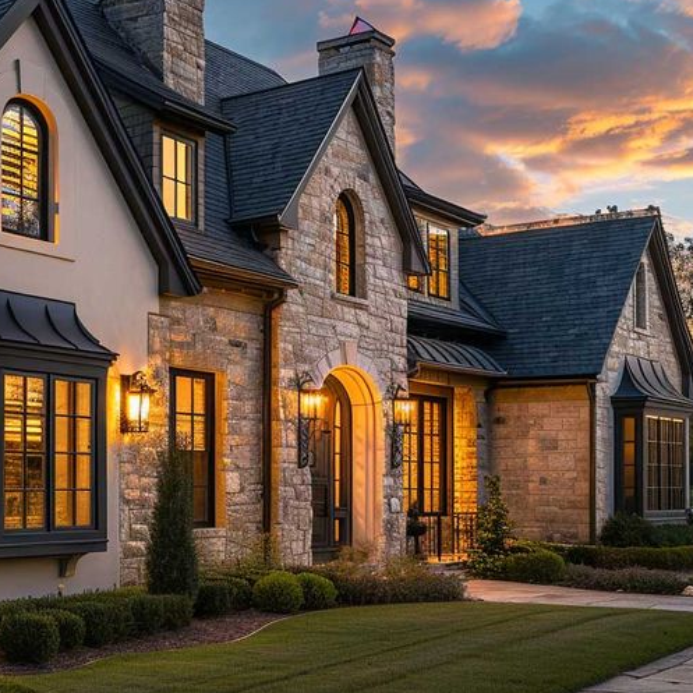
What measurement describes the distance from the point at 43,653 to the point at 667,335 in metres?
21.8

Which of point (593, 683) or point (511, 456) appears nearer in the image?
point (593, 683)

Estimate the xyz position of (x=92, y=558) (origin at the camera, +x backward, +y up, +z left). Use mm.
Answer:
(-13860, -2462, 2951)

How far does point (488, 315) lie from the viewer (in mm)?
27389

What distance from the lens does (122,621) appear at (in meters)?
12.1

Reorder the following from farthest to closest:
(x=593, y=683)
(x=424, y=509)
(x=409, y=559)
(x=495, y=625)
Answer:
(x=424, y=509), (x=409, y=559), (x=495, y=625), (x=593, y=683)

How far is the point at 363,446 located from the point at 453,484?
17.8 feet

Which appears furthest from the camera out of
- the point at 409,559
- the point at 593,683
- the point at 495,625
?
the point at 409,559

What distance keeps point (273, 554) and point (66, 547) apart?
4389 mm

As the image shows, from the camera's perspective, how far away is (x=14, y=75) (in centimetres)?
1291

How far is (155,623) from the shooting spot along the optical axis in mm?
12700

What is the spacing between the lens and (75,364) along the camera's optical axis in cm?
1314

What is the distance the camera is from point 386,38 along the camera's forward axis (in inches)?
944

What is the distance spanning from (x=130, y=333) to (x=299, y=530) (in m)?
4.57

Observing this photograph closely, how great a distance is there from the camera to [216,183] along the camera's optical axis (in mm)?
18148

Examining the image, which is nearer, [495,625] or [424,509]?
[495,625]

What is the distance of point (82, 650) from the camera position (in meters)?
11.6

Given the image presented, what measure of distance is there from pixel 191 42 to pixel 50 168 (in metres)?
5.51

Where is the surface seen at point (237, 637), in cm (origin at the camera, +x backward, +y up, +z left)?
(-1285, -311, 117)

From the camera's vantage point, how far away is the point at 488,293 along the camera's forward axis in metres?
28.4

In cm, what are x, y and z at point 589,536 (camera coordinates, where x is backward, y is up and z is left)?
(-2497, -391, -501)

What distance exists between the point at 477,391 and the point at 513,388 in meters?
1.01

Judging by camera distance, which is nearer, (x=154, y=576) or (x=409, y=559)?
(x=154, y=576)
